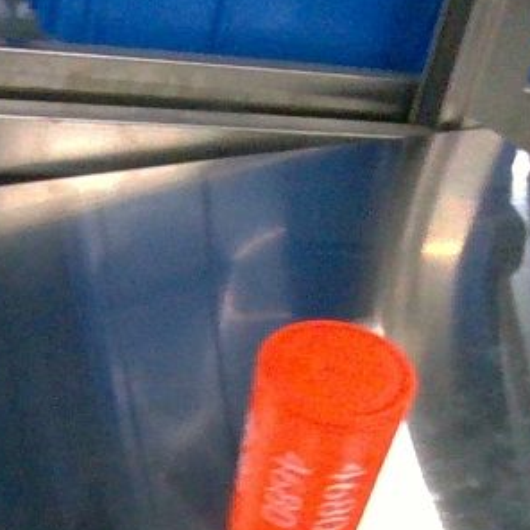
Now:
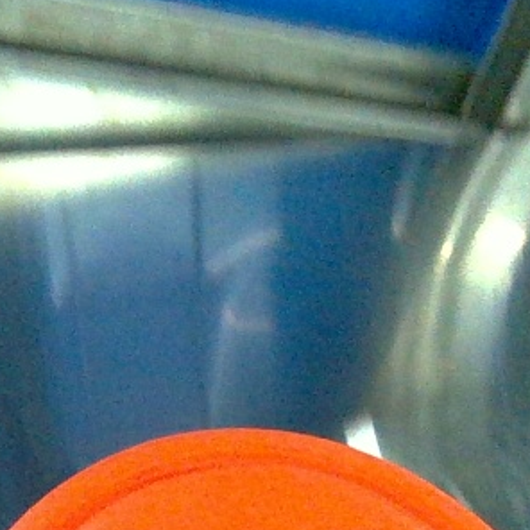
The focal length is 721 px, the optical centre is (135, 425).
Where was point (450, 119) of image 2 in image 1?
[401, 124]
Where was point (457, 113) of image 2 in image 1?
[406, 119]
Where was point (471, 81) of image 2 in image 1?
[415, 93]
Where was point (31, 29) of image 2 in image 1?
[68, 81]
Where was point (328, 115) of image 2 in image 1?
[302, 128]
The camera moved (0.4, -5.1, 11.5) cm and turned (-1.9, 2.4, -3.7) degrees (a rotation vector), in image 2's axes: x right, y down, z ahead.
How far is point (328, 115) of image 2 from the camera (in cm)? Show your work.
Same point in image 1: (302, 128)
Lens distortion: small
With the camera's turn undone = (302, 128) rotated by (1.9, -2.4, 3.7) degrees = (292, 113)
Disparity in x = 292 - 328 = -36 px
Pixels from centre = 292 - 135 = 157 px
Depth = (focal length × move right - pixels from centre × move ahead) / disparity = (721 × 0.4 - 157 × 11.5) / (-36) = (288.4 - 1805.5) / (-36) = -1517.1 / (-36) = 42.1 cm
